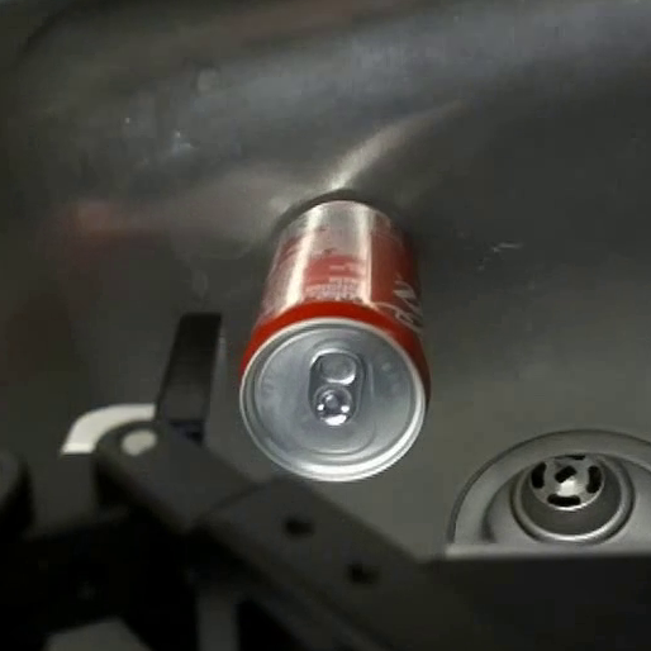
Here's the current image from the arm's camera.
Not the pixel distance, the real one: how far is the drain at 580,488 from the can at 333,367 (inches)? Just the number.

7.2

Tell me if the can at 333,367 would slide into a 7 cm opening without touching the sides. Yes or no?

Yes.

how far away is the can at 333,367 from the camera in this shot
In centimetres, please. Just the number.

27.0

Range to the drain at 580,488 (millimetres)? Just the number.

398

